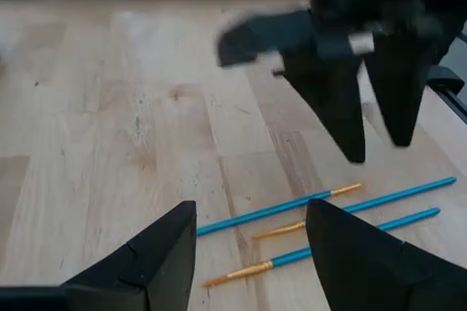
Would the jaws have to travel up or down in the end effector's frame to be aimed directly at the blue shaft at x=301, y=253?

You'd move down.

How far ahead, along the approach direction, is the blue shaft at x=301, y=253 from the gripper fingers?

About 8.0 cm along the axis.

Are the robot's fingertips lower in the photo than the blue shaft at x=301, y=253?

No.

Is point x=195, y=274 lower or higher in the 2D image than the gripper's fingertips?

Point x=195, y=274 is lower in the 2D image.

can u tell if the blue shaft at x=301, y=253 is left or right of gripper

Looks like right.

